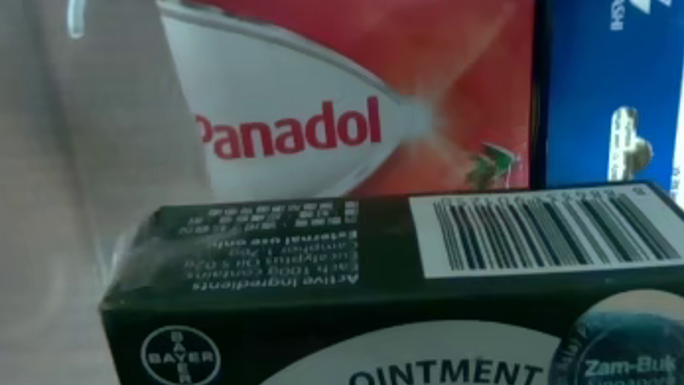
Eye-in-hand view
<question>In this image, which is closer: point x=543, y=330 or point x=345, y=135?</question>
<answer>I'd say point x=543, y=330.</answer>
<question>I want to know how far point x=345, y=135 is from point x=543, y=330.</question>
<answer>About 7 centimeters apart.</answer>
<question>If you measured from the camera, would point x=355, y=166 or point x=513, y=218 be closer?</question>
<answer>Point x=513, y=218 sits closer.</answer>
